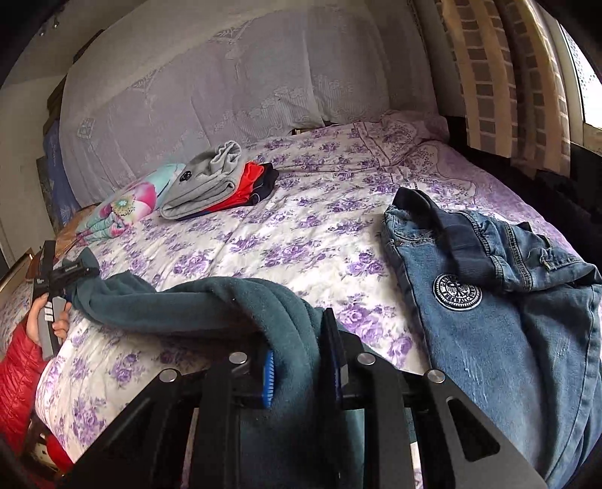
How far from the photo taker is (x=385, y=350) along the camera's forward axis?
0.160m

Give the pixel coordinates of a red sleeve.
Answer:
(17, 380)

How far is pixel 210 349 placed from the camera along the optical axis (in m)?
0.194

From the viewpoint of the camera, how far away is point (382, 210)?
1.211ft

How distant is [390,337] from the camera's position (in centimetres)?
16.8

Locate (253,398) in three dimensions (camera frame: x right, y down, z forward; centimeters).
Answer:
(-1.6, 4.7, 6.5)

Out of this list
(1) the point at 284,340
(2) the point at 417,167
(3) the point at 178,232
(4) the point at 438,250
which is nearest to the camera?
(1) the point at 284,340

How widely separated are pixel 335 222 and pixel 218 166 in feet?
1.009

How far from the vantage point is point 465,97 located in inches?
13.17

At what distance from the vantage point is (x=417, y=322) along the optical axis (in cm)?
16.9

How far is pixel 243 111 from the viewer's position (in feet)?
2.313

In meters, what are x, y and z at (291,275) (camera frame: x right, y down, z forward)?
(-0.013, 0.022, 0.266)

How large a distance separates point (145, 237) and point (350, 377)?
62.8 cm

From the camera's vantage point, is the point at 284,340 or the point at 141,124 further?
the point at 141,124

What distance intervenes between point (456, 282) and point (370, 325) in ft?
0.323

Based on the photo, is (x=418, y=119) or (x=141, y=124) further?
(x=141, y=124)

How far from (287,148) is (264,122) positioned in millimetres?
153

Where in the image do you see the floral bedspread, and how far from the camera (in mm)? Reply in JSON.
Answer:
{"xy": [301, 233], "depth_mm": 356}

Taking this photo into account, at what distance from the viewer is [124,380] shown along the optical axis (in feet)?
0.530
